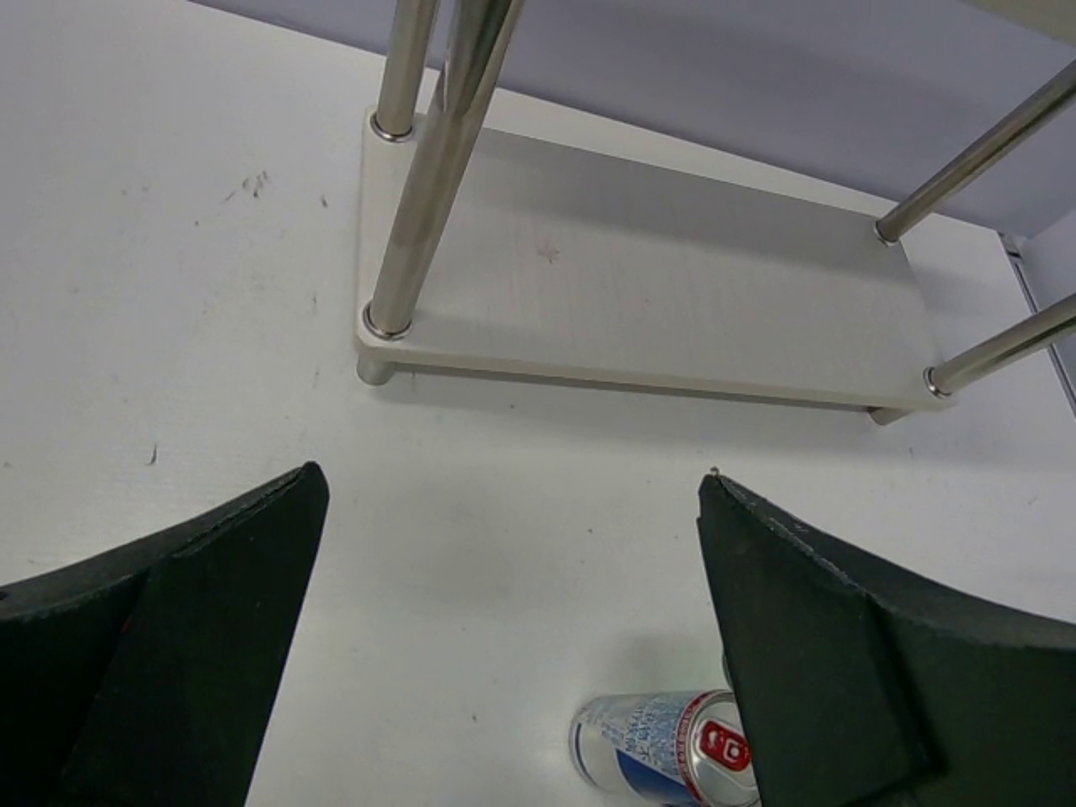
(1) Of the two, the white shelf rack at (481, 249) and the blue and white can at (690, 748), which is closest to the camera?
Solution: the blue and white can
